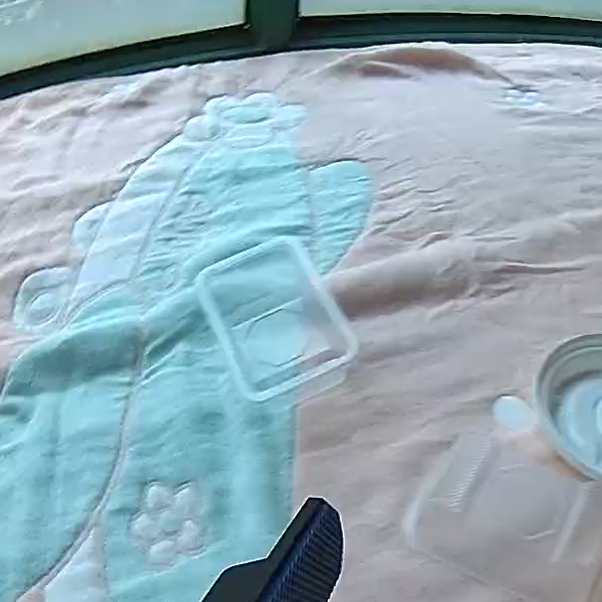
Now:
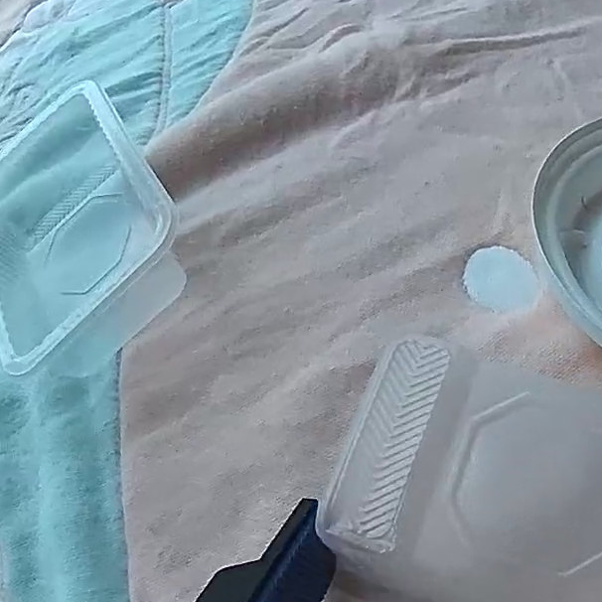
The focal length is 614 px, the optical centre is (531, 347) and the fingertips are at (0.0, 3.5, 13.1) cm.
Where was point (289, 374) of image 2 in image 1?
[399, 438]
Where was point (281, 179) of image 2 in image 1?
[398, 331]
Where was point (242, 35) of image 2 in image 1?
[368, 217]
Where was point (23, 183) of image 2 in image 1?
[218, 277]
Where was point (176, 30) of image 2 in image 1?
[318, 194]
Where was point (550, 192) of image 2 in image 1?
[547, 372]
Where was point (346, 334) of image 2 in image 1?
[430, 424]
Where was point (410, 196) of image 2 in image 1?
[470, 359]
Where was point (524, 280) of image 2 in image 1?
[525, 416]
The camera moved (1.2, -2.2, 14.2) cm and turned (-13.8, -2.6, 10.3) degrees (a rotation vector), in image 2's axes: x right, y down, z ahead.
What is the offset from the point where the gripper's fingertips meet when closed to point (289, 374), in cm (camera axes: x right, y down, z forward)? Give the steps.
Same point in image 1: (399, 438)
Lens distortion: large, but it has little effect on this depth
Without the rotation = (399, 438) rotated by (13.8, 2.6, -10.3) degrees = (434, 309)
Shift in x = 434 − 289 = 145 px
Pixels from centre = 434 − 531 = -97 px
Depth = (focal length × move right − pixels from centre × move ahead) / shift = (614 × 1.2 − (-97) × 14.2) / 145 = (736.8 − (-1377.4)) / 145 = 2114.2 / 145 = 14.6 cm
Right of the camera ≈ -6.1 cm
Down from the camera ≈ 0.7 cm
From the fingertips = (right, down, depth) − fingertips = (-6.1, 0.7, 14.6) − (0.0, 3.5, 13.1) = (-6.1, -2.8, 1.5) cm
Between the fingers? no
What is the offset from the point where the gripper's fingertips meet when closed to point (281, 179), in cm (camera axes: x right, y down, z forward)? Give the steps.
Same point in image 1: (398, 331)
Lens distortion: too large to triangulate
Depth by eye ≈ 16.8 cm
Right of the camera ≈ -7.5 cm
Down from the camera ≈ -5.0 cm
From the fingertips = (right, down, depth) − fingertips = (-7.5, -5.0, 16.8) − (0.0, 3.5, 13.1) = (-7.5, -8.5, 3.7) cm
Between the fingers? no
